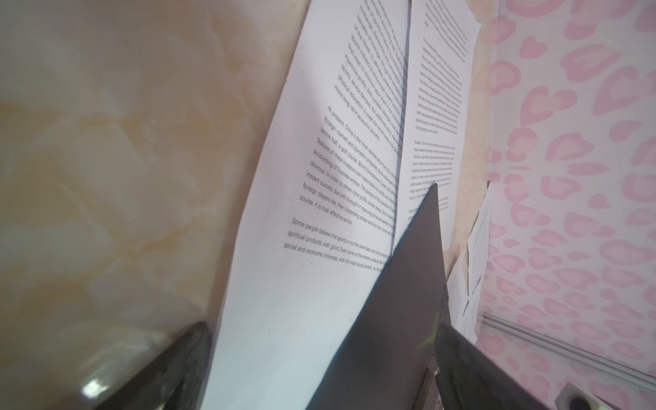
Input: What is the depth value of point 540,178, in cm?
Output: Approx. 50.4 centimetres.
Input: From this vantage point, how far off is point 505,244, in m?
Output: Approx. 0.645 metres.
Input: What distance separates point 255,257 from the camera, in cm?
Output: Approx. 10.9 centimetres.
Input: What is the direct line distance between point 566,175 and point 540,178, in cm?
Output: Approx. 3.9 centimetres.
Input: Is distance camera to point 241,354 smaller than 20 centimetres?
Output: Yes.
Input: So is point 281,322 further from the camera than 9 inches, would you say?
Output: No.
